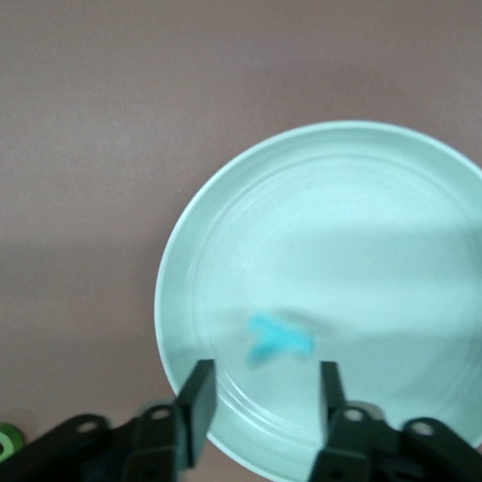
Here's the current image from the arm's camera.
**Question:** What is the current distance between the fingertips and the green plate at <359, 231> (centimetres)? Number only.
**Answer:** 9.4

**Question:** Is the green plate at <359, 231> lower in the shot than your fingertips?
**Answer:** no

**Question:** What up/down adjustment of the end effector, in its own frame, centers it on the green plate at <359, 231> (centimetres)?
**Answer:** up: 6.0

